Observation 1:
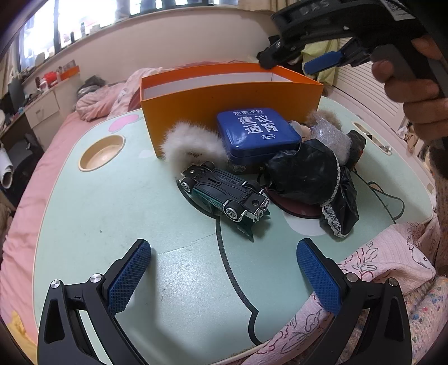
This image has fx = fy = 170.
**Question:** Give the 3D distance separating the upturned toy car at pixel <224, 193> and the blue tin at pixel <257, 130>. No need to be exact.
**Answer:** 6 cm

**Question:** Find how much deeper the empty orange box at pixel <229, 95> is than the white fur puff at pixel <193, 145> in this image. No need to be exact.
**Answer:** 3 cm

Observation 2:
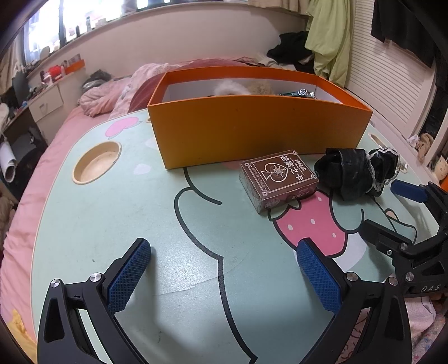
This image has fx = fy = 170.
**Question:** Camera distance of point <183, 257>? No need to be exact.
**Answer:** 11 cm

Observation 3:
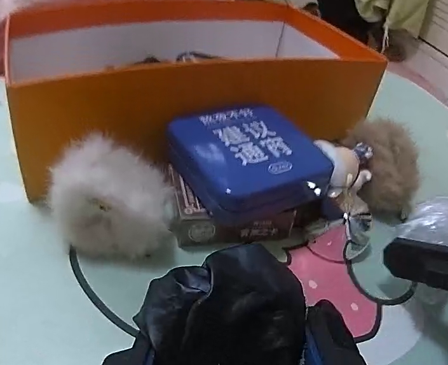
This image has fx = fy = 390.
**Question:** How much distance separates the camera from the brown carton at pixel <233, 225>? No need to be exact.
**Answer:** 17 cm

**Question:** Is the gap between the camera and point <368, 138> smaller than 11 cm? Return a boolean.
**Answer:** False

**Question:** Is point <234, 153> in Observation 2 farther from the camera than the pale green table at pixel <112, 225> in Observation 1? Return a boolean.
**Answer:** True

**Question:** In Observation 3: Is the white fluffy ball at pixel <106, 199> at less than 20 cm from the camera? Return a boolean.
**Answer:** True

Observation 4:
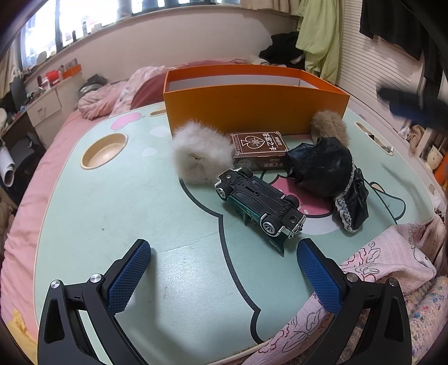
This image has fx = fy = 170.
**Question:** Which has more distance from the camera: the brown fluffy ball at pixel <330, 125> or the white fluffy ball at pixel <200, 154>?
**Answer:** The brown fluffy ball

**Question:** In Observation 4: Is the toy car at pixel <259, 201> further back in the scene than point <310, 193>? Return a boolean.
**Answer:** False

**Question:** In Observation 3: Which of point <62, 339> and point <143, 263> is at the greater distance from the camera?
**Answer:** Point <143, 263>

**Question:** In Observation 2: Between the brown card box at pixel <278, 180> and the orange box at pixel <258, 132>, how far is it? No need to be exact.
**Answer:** 5 cm

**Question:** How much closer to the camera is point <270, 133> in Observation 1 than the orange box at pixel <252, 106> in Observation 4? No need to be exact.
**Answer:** 3 cm

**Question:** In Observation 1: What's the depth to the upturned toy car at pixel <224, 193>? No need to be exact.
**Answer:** 11 cm

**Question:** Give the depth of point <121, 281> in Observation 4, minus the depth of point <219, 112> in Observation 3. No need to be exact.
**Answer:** -13 cm

